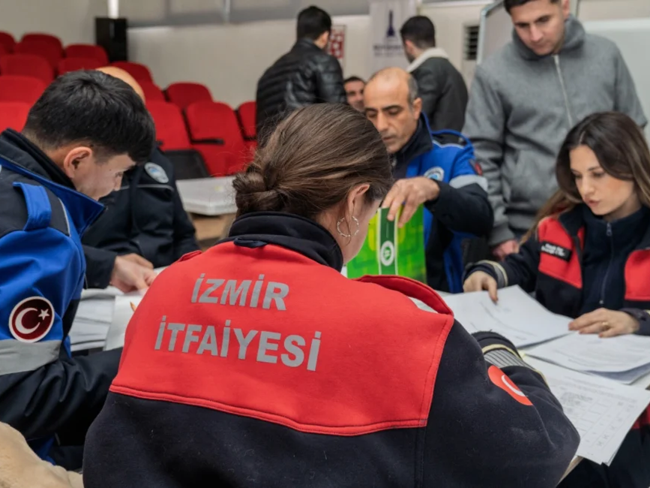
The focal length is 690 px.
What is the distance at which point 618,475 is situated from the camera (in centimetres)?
135

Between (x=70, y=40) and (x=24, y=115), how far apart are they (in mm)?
4867

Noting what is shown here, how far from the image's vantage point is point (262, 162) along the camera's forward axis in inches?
37.5

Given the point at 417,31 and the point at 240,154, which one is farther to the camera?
the point at 417,31

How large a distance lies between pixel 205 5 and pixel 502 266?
6.74 metres

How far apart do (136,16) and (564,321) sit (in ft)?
26.2

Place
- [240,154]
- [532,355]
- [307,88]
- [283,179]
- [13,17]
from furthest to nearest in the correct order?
1. [13,17]
2. [307,88]
3. [532,355]
4. [240,154]
5. [283,179]

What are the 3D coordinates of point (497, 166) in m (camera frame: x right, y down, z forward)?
(0.61, -0.27, 2.42)

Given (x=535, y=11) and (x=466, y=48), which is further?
(x=466, y=48)

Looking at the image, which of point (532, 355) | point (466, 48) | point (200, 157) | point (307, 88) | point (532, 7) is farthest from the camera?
point (466, 48)

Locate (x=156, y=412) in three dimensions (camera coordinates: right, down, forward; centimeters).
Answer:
(-19, 18, 76)

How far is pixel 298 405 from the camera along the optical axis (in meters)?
0.73

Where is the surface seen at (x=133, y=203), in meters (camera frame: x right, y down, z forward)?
(-0.61, -0.13, 2.19)

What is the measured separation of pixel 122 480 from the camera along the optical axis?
77 centimetres

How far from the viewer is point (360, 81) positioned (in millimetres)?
5213

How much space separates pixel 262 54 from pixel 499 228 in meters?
5.60

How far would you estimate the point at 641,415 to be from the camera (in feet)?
4.07

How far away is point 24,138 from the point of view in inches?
50.3

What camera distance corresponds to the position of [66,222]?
117 centimetres

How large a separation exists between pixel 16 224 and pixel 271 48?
21.4ft

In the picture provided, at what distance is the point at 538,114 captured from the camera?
2.34 meters

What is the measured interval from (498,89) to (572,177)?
601 millimetres

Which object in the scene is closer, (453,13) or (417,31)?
(417,31)
